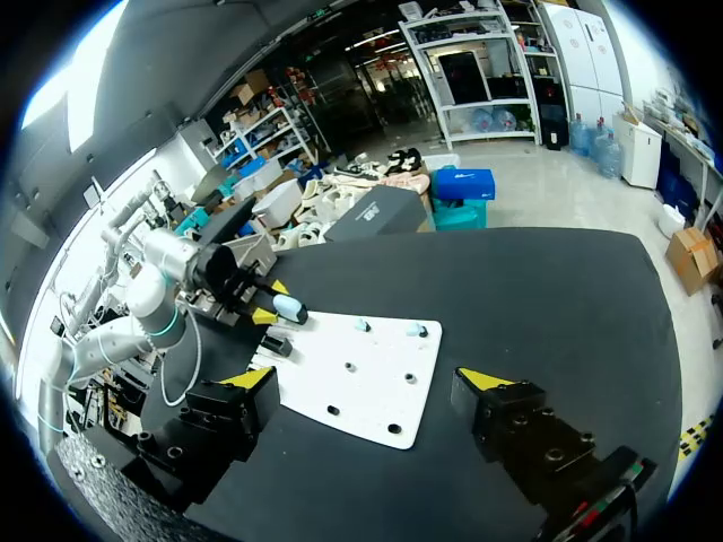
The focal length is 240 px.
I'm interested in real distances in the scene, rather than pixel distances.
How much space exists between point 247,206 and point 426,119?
3.282 metres

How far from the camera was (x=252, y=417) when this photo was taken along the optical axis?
68 millimetres

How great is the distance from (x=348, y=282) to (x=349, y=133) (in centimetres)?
441.1

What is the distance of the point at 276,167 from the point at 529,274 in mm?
2914

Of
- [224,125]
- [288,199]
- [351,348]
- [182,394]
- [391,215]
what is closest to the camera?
[351,348]

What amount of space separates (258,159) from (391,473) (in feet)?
9.858

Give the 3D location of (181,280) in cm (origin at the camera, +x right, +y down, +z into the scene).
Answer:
(-33.9, -0.6, 34.0)

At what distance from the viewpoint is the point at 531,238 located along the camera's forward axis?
31.1 cm

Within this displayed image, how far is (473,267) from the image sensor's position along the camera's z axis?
326mm

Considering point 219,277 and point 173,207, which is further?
point 173,207

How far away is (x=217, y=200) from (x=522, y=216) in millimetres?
3915

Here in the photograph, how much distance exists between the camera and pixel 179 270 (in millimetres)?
336

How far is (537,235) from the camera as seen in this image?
1.015 ft

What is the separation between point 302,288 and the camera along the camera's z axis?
460mm

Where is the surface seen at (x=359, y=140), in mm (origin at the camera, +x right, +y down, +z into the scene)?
(-123, -2642, 3830)

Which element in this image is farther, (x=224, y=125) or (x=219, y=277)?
(x=224, y=125)

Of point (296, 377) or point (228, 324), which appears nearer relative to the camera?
point (296, 377)

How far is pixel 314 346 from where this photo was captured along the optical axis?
339mm

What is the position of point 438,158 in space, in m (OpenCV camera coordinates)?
(0.521, -0.903, 1.494)

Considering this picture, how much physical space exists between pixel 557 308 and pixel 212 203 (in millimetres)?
4027

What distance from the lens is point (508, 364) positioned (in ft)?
0.718

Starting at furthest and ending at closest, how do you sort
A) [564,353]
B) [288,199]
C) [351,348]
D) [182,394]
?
[288,199] → [182,394] → [351,348] → [564,353]

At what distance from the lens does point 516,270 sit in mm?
290
